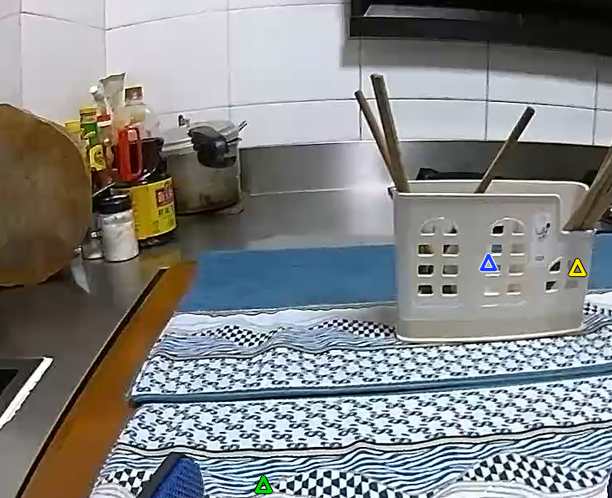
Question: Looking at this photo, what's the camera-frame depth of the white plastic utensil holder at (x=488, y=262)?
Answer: 44.1 cm

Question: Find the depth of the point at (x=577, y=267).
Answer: 44.2 cm

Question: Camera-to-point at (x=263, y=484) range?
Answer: 31.4 cm

